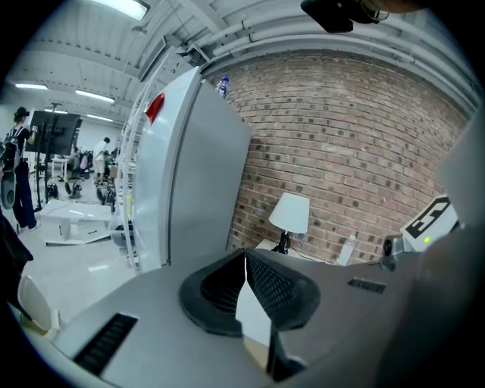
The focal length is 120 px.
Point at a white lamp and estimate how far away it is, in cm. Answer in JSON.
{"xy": [291, 216], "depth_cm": 52.1}
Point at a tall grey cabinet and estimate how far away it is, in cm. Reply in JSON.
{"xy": [190, 175], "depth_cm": 44.6}
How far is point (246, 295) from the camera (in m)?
0.32
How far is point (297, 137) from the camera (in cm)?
68.5
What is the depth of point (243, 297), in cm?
30.9
